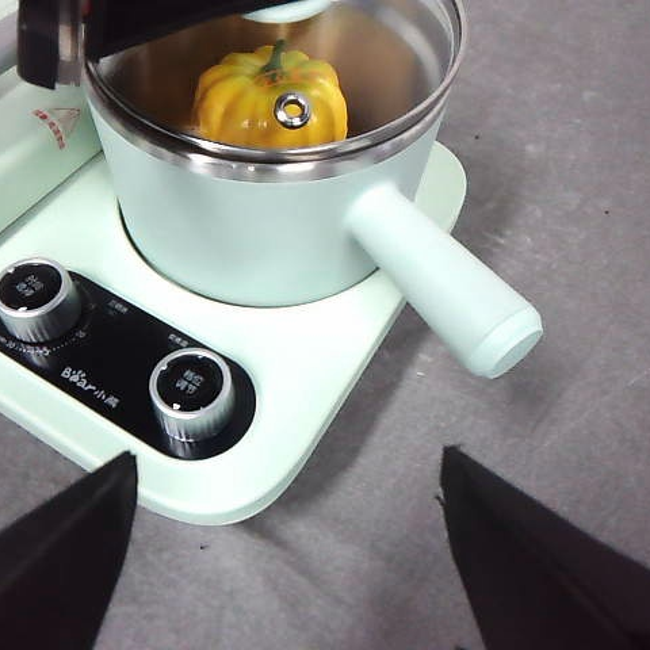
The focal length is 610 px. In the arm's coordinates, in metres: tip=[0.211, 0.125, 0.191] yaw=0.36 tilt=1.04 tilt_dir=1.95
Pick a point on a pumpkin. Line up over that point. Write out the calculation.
Pumpkin: at (270, 95)
Where the gripper would land: (295, 647)
Offset right in the image ~ -0.012 m
Offset up in the image ~ 0.217 m
Image right, in the arm's axes = (cos(yaw), sin(yaw)) = (cos(0.36), sin(0.36)) = (0.936, 0.352)
Image up, in the arm's axes = (-sin(yaw), cos(yaw)) = (-0.352, 0.936)
Move = offset right * image right + offset up * image up = -0.012 * (0.936, 0.352) + 0.217 * (-0.352, 0.936) = (-0.088, 0.199) m
Goal = tip + move = (0.211, 0.125) + (-0.088, 0.199) = (0.123, 0.324) m
Length of the move = sqrt((-0.088)**2 + 0.199**2) = 0.218 m
Already lined up (within 0.02 m)? 0.218 >= 0.02, so no
